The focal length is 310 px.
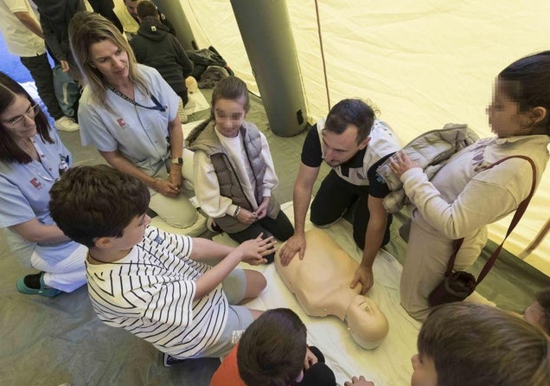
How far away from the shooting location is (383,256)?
4.94 ft

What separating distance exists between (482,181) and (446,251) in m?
0.32

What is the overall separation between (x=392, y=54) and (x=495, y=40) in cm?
42

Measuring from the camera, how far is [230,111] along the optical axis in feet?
3.96

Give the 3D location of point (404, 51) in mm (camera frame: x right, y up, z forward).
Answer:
(550, 607, 1365)

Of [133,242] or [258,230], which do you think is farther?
[258,230]

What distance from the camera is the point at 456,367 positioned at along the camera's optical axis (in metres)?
0.53

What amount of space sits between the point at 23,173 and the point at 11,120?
22 cm

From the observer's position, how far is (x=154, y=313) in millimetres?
799

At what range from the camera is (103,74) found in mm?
1323

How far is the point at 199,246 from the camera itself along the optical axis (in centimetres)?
111

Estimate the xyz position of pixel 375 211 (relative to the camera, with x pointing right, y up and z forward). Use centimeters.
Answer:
(38, -7, 121)

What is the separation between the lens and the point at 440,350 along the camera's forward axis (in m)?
0.56

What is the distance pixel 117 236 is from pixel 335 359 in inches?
35.9

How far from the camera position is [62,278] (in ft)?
4.69

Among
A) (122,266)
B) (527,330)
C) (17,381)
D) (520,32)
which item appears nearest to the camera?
(527,330)

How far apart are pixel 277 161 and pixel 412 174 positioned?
4.23 feet

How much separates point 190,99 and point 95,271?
2382mm

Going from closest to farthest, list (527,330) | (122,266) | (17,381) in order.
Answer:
(527,330)
(122,266)
(17,381)

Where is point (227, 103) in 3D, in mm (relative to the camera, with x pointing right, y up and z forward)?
(-188, 346, 1195)

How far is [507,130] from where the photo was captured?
834 mm

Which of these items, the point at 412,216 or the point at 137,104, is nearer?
the point at 412,216

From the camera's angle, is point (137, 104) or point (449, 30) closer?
point (449, 30)
